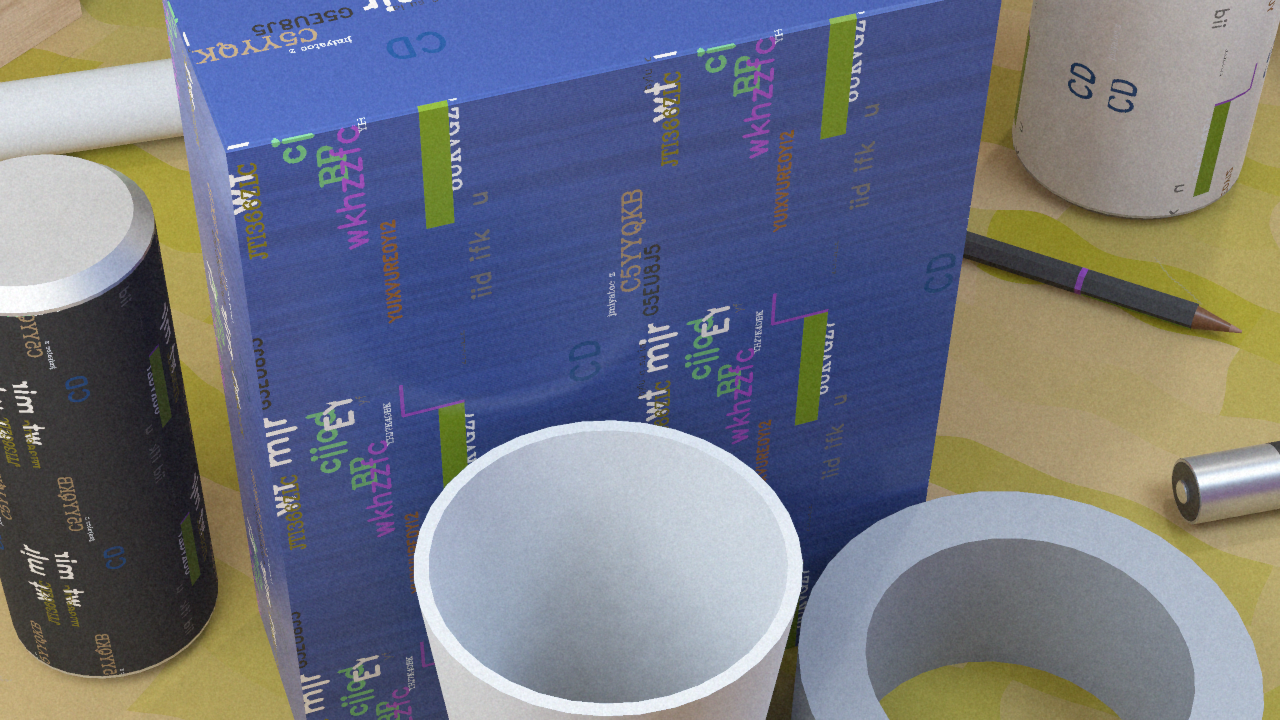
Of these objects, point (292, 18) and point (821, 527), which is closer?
point (292, 18)

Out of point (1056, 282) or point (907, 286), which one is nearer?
point (907, 286)

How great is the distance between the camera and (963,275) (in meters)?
0.697

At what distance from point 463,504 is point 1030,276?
0.874 ft

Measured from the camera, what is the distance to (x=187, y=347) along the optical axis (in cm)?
66.9

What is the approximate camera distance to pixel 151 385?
20.59 inches

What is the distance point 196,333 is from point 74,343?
0.175 meters

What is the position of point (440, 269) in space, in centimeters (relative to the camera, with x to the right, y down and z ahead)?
(-4.0, -1.8, 45.8)

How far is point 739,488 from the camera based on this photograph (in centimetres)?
48.7

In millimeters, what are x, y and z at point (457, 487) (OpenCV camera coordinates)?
(-39, 27, 481)

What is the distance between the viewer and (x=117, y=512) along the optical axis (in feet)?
1.763

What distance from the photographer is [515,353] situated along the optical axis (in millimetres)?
482

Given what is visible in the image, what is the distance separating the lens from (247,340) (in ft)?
1.515

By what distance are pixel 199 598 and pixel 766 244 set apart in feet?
0.616

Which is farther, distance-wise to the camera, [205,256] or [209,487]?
[209,487]

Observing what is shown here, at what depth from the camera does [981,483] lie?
24.97 inches

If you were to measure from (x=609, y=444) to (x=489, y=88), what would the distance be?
3.81 inches
